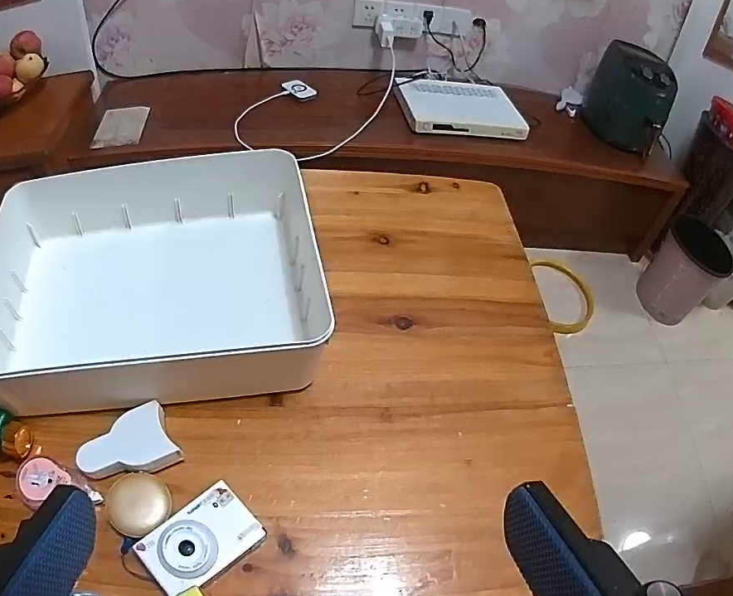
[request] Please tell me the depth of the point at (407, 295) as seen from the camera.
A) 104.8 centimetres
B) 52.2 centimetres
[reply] B) 52.2 centimetres
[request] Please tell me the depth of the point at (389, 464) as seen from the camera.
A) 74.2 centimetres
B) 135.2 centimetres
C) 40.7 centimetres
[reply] C) 40.7 centimetres
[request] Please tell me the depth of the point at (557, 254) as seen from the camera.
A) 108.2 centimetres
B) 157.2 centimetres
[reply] B) 157.2 centimetres
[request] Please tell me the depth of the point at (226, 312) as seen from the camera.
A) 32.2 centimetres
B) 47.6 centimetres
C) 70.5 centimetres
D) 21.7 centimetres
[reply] B) 47.6 centimetres
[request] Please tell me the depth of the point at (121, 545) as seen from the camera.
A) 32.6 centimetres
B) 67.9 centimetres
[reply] A) 32.6 centimetres
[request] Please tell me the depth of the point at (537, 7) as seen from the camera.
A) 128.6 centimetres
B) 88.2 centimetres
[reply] A) 128.6 centimetres
